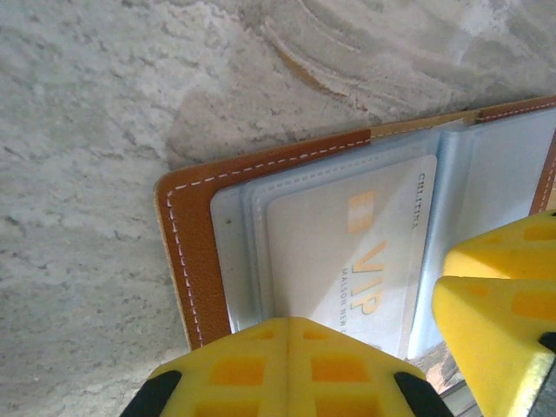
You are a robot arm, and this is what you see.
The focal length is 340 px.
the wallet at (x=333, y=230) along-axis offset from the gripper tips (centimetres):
1
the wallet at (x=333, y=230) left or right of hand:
right
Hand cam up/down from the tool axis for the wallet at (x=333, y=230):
up
